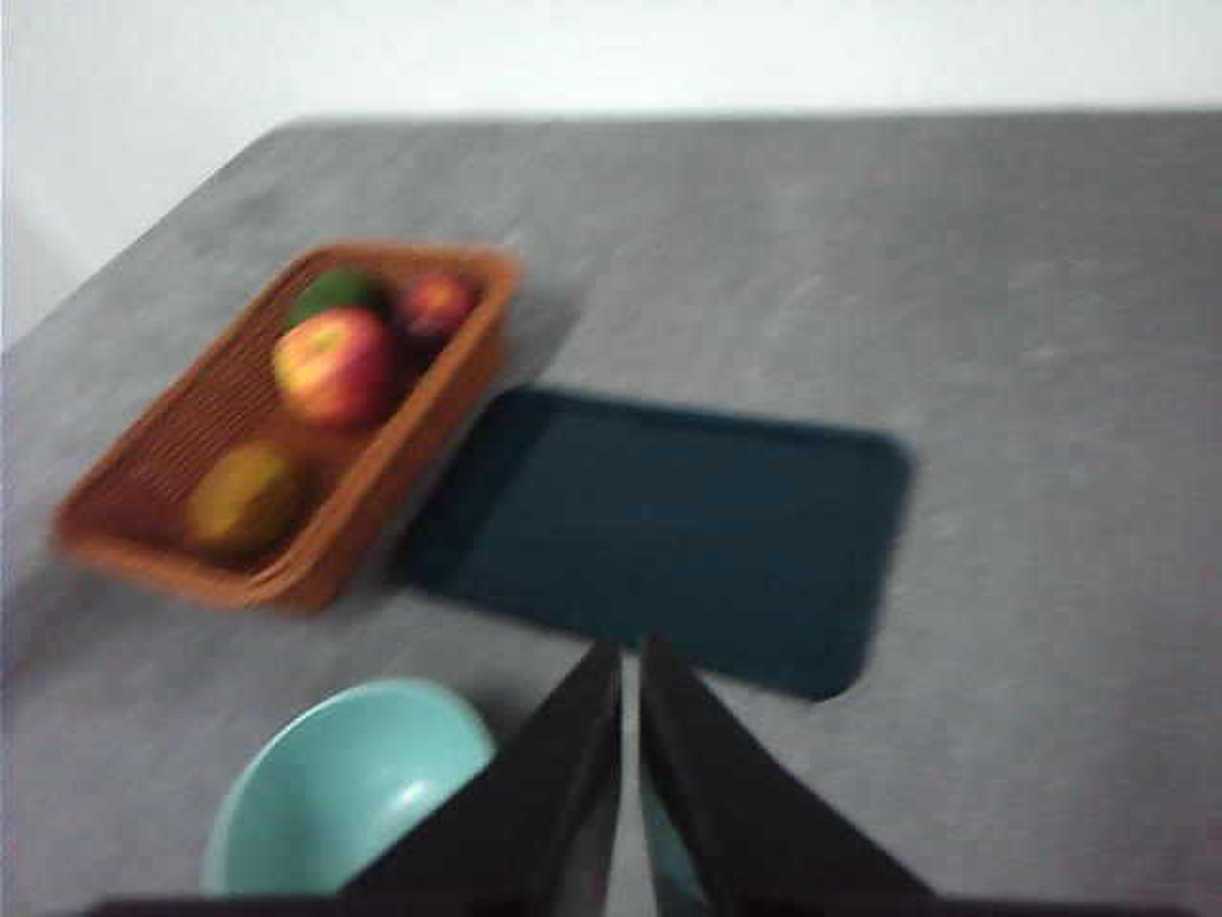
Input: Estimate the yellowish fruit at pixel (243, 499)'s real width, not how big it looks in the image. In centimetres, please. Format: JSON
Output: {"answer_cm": 5.3}
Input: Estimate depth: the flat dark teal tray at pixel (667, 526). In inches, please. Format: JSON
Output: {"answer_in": 18.5}
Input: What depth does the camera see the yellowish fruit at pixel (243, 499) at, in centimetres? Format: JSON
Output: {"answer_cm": 48.8}
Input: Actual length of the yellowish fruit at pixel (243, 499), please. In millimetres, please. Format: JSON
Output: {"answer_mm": 75}
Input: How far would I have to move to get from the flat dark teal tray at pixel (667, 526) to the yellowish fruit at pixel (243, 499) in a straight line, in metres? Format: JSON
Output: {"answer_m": 0.240}
